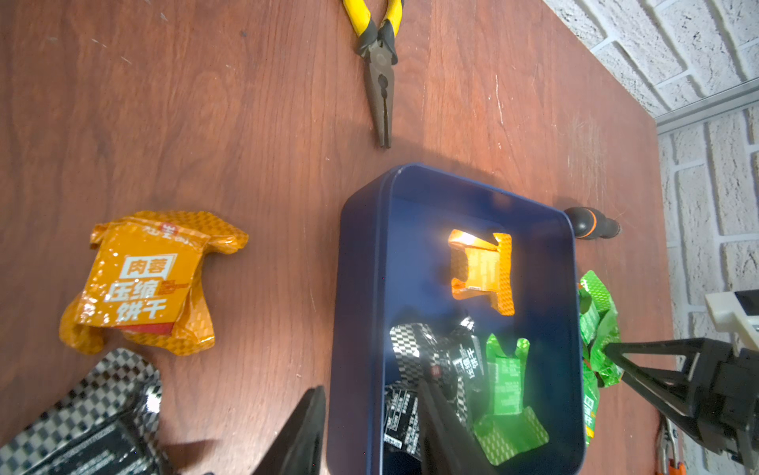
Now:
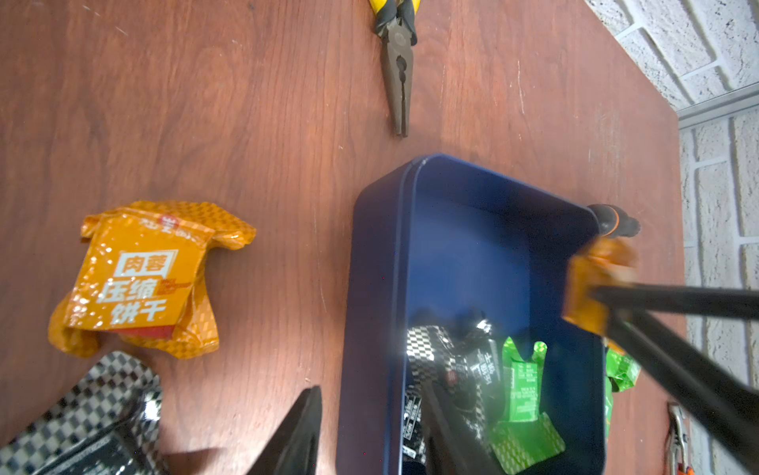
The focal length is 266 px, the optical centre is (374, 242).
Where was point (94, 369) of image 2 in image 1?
[100, 364]
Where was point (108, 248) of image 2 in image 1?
[115, 253]
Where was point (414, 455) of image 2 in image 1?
[400, 445]
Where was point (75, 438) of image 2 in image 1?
[83, 425]
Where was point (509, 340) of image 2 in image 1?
[492, 337]
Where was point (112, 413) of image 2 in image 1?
[116, 404]
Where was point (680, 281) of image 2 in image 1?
[664, 280]
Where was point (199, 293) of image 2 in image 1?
[196, 294]
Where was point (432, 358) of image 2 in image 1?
[417, 354]
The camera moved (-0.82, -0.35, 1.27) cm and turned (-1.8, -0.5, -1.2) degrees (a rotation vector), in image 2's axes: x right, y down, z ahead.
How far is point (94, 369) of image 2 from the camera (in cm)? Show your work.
In image 1: (100, 364)
Lens distortion: small, but non-square pixels can throw off triangulation
Depth: about 10.4 cm
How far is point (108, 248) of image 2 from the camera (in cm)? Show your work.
In image 1: (115, 253)
Lens distortion: small
Corrected for the turn = (115, 253) rotated by (1.8, 0.5, 1.2) degrees = (120, 239)
Parallax in x = 120 - 108 = 12 px
Pixels from centre = 120 - 374 = -254 px
Depth = (focal length * move right - pixels from centre * move ahead) / parallax = (266 * (-0.82) - (-254) * 1.27) / 12 = (-218.12 - (-322.58)) / 12 = 104.46 / 12 = 8.7 cm
